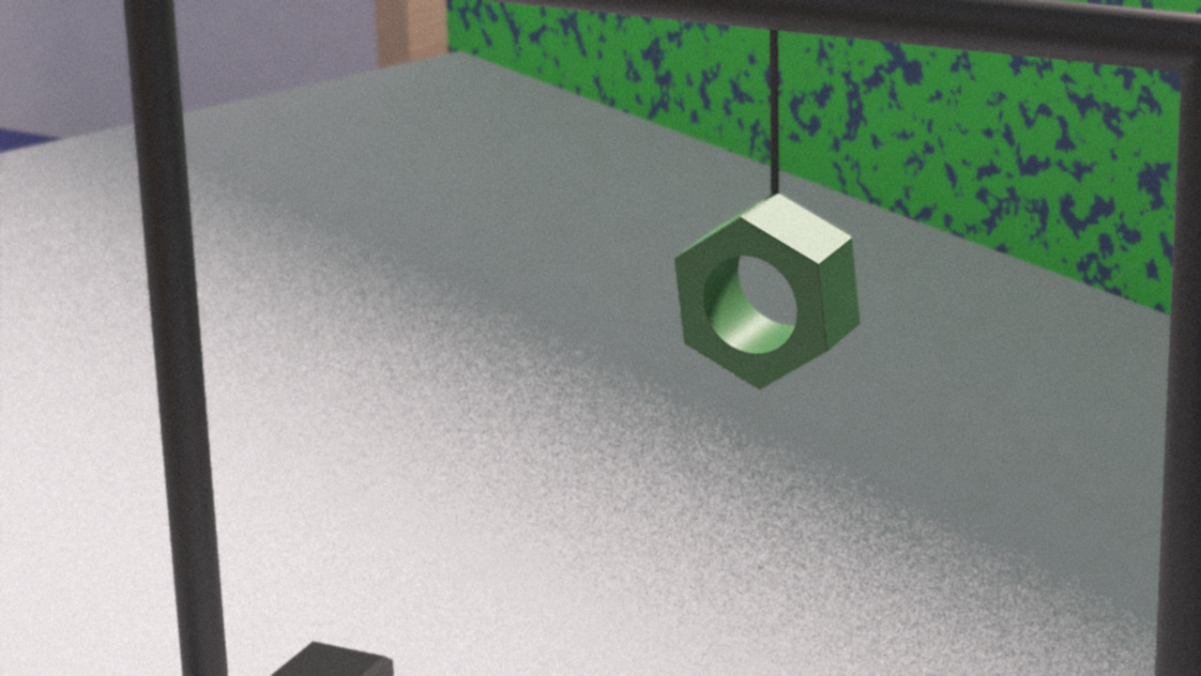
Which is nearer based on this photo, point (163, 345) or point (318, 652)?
point (163, 345)

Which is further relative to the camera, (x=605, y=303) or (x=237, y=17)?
(x=237, y=17)

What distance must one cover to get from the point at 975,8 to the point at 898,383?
19.24 inches

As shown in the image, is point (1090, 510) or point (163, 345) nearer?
point (163, 345)

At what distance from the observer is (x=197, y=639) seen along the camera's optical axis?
0.866m

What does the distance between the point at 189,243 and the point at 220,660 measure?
127 mm

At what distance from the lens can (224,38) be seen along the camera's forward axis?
3802 mm

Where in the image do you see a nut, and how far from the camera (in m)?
(807, 271), 0.720 m

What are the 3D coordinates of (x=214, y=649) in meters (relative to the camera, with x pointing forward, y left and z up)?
(0.868, 0.111, -0.089)

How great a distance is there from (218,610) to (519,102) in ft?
2.297

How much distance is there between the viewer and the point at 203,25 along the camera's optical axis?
381.3 centimetres

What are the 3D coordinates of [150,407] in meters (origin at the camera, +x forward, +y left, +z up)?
(1.173, 0.174, -0.027)

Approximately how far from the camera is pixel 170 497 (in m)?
0.851

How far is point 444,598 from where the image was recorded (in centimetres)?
101.0

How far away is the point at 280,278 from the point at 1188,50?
68.5 cm

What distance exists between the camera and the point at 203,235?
1359 millimetres

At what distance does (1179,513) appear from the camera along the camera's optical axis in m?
0.714

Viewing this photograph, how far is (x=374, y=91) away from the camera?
5.118 ft
